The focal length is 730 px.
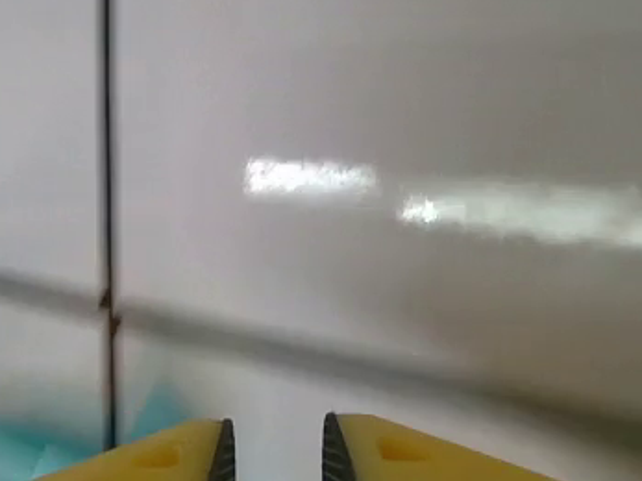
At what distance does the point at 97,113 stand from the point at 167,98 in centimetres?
1.9

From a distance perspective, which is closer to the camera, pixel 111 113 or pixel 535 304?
pixel 535 304

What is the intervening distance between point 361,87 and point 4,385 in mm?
113

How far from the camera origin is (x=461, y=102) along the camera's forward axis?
10.1cm

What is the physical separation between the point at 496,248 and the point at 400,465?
0.036m

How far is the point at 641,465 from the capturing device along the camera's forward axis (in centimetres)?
9.6

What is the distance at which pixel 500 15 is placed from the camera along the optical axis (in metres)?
0.096

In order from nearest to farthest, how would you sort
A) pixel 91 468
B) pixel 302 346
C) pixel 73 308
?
pixel 91 468
pixel 302 346
pixel 73 308

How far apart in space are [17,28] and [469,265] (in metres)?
0.107

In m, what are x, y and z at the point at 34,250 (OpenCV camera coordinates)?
(-0.062, 0.002, 0.154)

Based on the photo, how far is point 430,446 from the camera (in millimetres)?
83

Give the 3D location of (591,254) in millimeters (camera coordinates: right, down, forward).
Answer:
(34, 2, 95)

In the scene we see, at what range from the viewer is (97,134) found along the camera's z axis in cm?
13.9

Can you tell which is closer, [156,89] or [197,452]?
[197,452]

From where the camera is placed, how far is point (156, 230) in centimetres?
13.4

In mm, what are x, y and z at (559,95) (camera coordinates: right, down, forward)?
(30, -19, 94)

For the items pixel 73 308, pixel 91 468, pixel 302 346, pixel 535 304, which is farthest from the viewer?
pixel 73 308

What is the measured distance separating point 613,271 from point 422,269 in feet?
0.084

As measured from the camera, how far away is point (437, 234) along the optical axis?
106 mm

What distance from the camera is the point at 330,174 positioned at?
0.372 feet

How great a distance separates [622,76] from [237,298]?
69mm

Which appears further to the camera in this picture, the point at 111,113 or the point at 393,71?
the point at 111,113

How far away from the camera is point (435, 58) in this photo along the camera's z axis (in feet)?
0.334
